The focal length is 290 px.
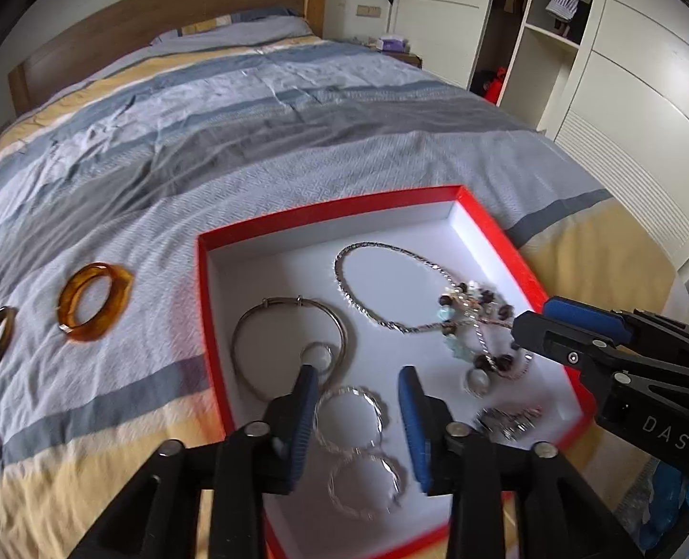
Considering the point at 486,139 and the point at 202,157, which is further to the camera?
the point at 486,139

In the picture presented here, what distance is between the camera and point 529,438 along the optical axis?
0.14m

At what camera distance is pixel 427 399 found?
0.09m

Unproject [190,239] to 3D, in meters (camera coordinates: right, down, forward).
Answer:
(-0.127, -0.034, 0.218)

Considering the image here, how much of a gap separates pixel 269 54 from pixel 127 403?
1.04 meters

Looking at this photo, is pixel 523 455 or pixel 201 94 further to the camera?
pixel 201 94

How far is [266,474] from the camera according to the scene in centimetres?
5.9

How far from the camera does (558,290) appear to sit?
207 mm

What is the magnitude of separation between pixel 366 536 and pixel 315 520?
0.03 m

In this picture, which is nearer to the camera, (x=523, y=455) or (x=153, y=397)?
(x=523, y=455)

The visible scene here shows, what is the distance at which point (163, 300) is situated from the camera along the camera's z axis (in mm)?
183

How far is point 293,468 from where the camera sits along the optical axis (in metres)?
0.06

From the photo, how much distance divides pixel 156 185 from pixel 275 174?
0.461 ft

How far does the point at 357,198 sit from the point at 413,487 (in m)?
0.18

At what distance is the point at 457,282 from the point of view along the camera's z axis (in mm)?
207

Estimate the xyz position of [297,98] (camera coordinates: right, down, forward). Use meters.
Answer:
(-0.082, -0.306, 0.425)

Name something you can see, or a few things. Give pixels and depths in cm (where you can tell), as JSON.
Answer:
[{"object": "small ring", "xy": [318, 355]}, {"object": "red box", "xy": [332, 207], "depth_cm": 19.5}, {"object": "beaded bracelet", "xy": [475, 331]}, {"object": "thin silver bangle", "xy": [246, 336]}, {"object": "amber bangle", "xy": [95, 303]}, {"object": "white wardrobe", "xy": [637, 131]}]

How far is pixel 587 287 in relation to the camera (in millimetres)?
207
